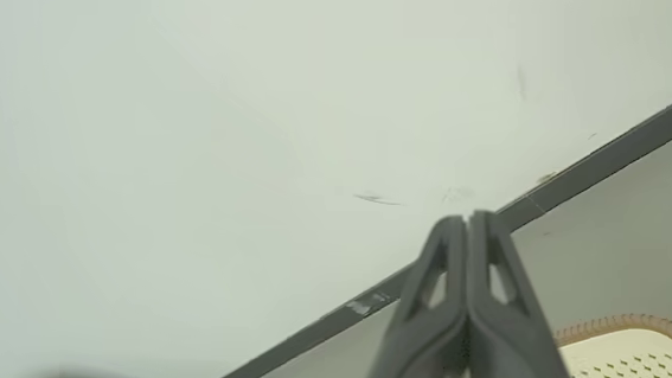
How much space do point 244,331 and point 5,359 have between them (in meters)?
0.47

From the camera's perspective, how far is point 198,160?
778 mm

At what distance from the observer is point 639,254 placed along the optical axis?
58.5 cm

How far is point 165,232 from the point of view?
2.905 ft

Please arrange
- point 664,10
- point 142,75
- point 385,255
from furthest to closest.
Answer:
1. point 385,255
2. point 142,75
3. point 664,10

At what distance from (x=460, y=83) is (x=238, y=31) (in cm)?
24.1

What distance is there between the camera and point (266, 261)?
0.91 m

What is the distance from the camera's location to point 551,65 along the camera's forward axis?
23.87 inches

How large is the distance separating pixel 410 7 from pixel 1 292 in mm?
819

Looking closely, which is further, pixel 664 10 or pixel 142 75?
pixel 142 75

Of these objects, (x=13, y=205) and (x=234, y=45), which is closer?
(x=234, y=45)

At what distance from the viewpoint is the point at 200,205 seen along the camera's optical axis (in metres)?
0.84

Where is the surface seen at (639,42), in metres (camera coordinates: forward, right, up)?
(0.570, 0.317, 0.155)

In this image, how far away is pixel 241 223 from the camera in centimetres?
85.5

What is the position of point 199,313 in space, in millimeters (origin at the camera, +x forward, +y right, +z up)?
(1022, -222, -210)

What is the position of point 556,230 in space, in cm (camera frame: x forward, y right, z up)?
(70.6, 28.1, -5.2)

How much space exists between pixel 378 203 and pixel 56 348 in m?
0.70

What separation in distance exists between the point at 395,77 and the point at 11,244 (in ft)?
2.10

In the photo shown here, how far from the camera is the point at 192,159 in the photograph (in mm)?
780

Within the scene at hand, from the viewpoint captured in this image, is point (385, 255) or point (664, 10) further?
point (385, 255)

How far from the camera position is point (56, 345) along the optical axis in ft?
3.68

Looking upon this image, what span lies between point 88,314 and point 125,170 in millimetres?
362

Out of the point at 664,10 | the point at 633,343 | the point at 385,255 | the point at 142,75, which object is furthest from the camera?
the point at 385,255
